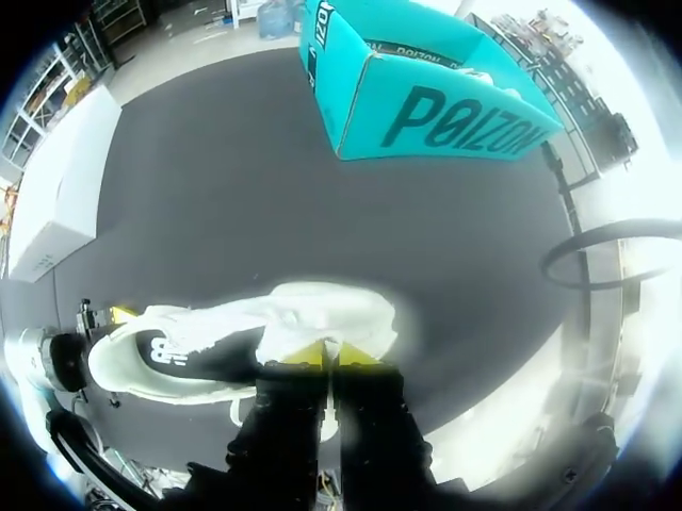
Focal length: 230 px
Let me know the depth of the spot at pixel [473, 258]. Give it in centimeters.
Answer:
Looks like 27 centimeters.
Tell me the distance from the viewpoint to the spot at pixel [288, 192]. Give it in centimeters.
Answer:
That's 25 centimeters.
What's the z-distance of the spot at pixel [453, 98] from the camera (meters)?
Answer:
Approximately 0.16 meters.
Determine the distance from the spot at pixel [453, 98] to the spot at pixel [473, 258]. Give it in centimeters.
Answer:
The distance is about 21 centimeters.
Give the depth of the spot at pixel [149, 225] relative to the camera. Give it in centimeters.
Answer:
That's 22 centimeters.
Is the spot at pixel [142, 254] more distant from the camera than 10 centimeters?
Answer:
yes
